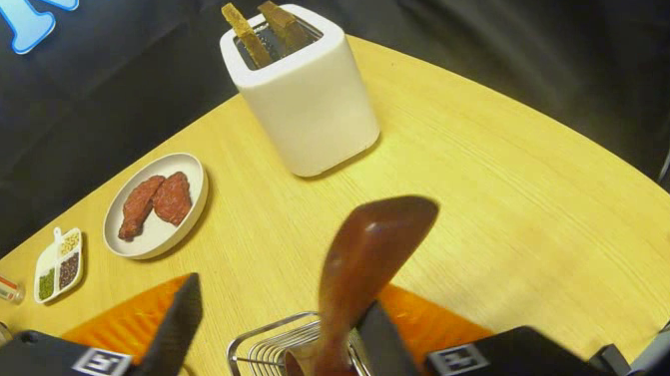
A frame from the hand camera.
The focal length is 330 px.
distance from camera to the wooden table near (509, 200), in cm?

26.8 cm

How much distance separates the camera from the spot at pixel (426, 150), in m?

0.337 m

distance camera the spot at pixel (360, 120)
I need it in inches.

12.7 in

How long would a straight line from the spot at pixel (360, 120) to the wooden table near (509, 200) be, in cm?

17.6 cm

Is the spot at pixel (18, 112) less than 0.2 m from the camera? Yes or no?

No

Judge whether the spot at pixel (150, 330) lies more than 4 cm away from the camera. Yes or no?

Yes

